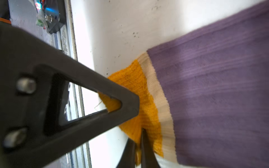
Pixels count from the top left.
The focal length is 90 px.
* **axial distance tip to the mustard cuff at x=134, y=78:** 2 cm
